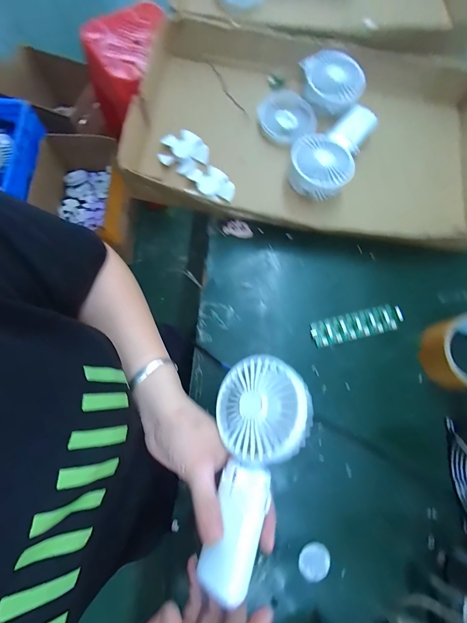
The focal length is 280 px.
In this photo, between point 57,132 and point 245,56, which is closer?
point 245,56

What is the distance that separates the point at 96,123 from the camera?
1161mm

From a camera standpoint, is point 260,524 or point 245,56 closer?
point 260,524

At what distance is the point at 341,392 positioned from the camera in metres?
0.36

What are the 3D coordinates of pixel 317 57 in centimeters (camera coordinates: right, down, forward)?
(13.2, -39.9, 44.0)

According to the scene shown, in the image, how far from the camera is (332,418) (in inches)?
14.04

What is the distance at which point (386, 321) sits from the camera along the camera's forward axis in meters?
0.38

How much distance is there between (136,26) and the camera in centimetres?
82.6

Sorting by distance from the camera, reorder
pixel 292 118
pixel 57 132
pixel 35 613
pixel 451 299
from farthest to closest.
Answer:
1. pixel 57 132
2. pixel 292 118
3. pixel 451 299
4. pixel 35 613

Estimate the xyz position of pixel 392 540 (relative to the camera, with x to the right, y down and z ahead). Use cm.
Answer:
(18.7, 26.8, 32.8)

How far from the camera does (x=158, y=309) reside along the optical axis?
111.8 cm

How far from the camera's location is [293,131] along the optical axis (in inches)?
17.35

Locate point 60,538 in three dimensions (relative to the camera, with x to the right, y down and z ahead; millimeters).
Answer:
(-125, 164, 202)

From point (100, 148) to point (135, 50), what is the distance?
12.83 inches

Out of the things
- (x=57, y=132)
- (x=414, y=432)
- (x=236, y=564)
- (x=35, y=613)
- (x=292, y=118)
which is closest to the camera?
(x=35, y=613)

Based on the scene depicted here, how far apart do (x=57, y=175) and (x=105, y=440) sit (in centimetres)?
118.0

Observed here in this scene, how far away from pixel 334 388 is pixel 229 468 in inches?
7.14

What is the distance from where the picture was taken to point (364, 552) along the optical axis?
32.4 cm

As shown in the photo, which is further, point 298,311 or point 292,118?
point 292,118

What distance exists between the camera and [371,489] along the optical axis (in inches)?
13.29

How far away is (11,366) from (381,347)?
39.5cm

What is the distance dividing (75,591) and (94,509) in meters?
0.05

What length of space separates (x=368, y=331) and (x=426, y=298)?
111 millimetres
